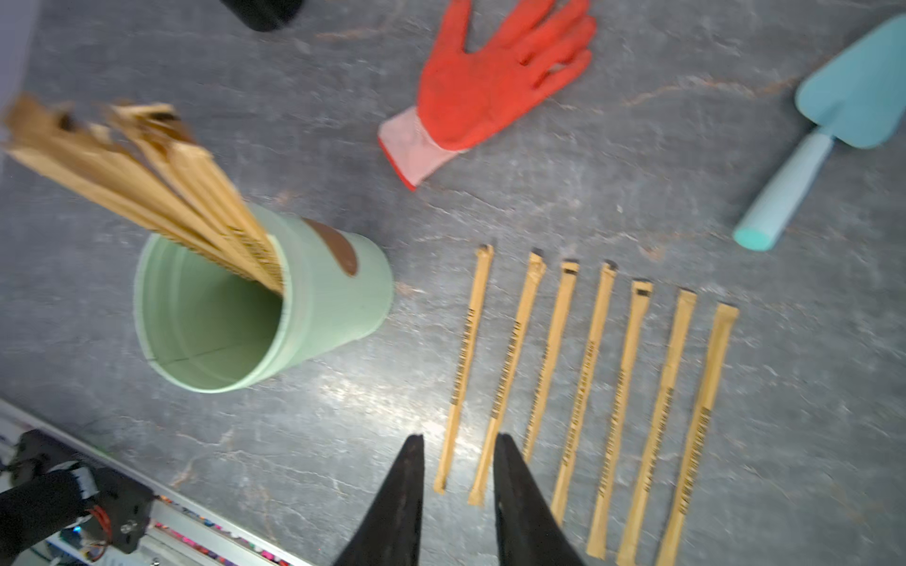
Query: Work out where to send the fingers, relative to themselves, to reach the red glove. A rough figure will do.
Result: Right: 2 centimetres, up: 10 centimetres and forward: 28 centimetres
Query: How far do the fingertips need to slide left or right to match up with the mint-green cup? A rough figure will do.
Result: Left: 17 centimetres
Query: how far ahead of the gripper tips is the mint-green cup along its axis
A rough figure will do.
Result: About 13 centimetres
